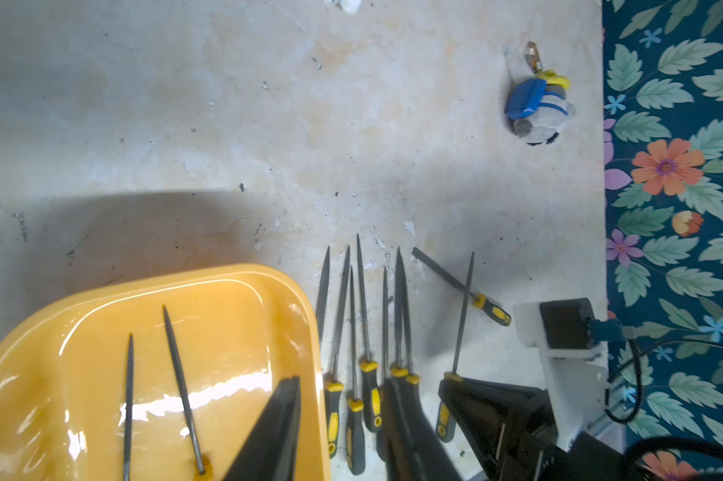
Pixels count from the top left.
How far is the fingertip position from the thin dark blade seen at (170,335) in mm? -> 187
